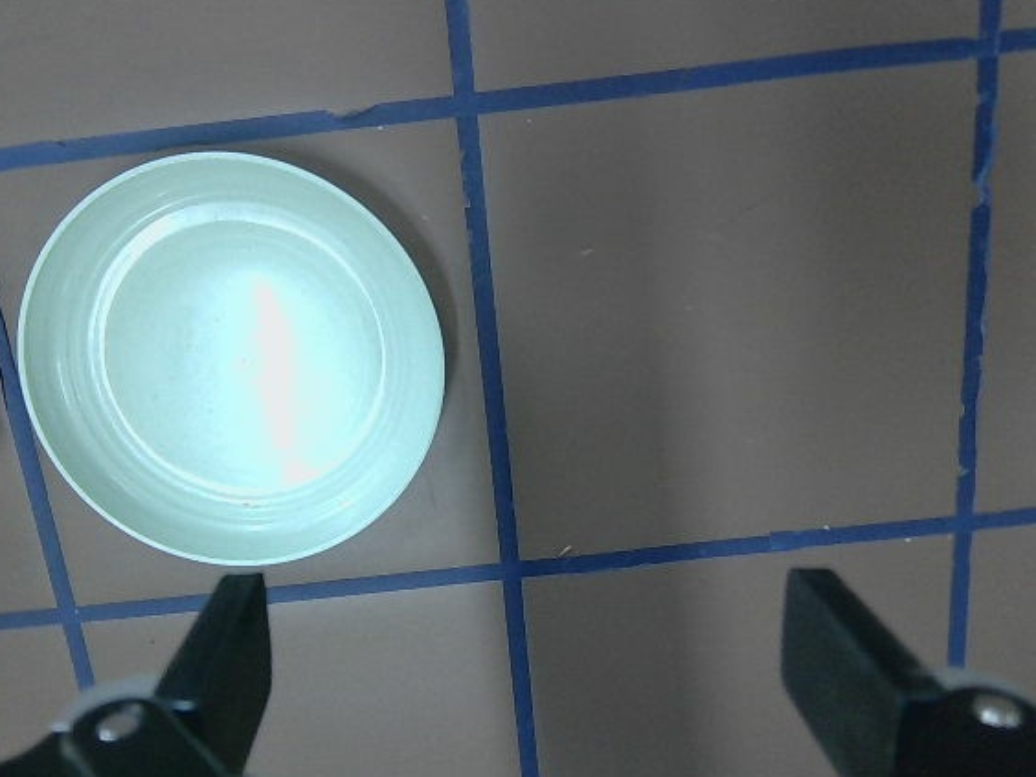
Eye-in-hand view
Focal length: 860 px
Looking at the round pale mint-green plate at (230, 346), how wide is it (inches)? 7.8 in.
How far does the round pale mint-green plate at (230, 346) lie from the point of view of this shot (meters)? 0.417 m.
